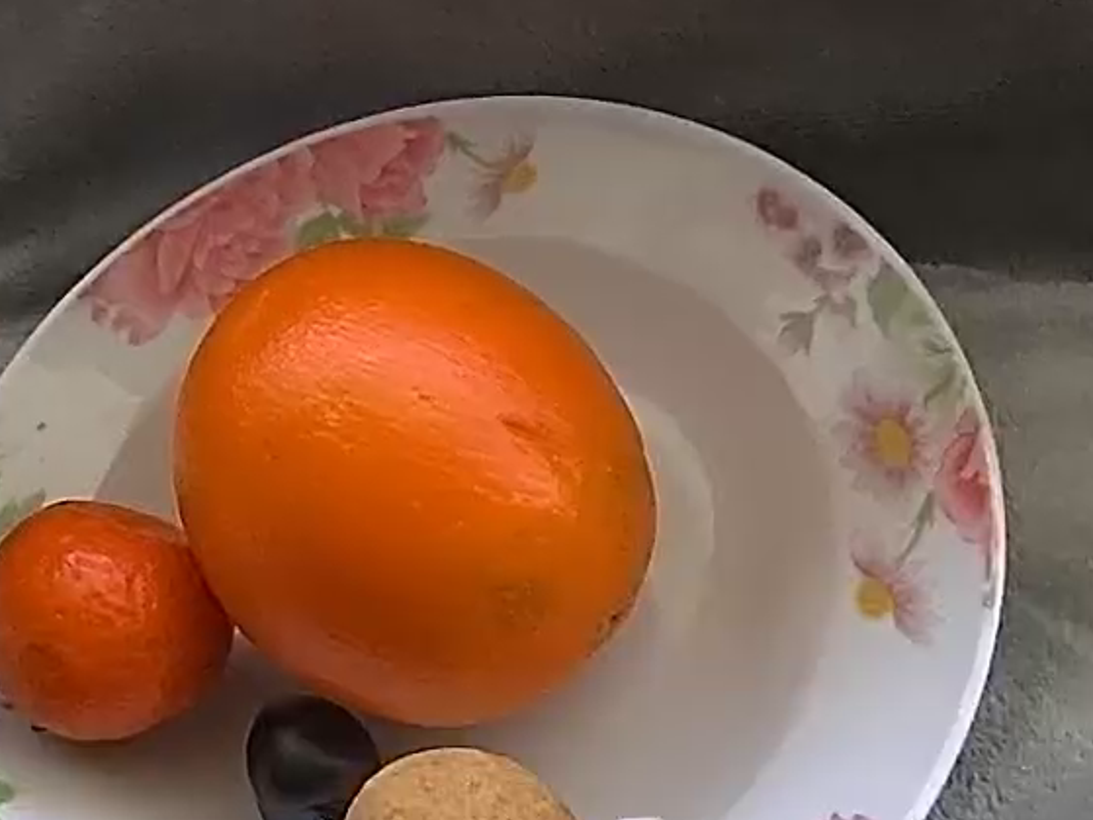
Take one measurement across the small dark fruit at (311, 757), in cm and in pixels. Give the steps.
Actual size ≈ 2.0 cm
Endpoints: (248, 766), (378, 749)
Apparent size = √((378 - 248)² + (766 - 749)²) = 131 px
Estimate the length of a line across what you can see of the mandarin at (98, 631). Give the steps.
Actual size ≈ 3.8 cm
Endpoints: (33, 512), (152, 731)
Apparent size = √((152 - 33)² + (731 - 512)²) = 249 px
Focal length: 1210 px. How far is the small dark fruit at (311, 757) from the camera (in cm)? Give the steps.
Distance from the camera = focal length · actual size / apparent size = 1210 · 2.0 / 131 = 18.5 cm
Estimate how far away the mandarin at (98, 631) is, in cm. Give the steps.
Distance from the camera = focal length · actual size / apparent size = 1210 · 3.8 / 249 = 18.5 cm
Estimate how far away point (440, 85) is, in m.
0.224
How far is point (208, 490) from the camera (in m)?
0.168
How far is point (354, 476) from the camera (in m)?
0.153
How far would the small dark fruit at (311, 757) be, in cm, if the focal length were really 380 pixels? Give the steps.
Distance from the camera = focal length · actual size / apparent size = 380 · 2.0 / 131 = 5.8 cm
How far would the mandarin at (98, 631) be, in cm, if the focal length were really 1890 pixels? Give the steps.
Distance from the camera = focal length · actual size / apparent size = 1890 · 3.8 / 249 = 28.8 cm
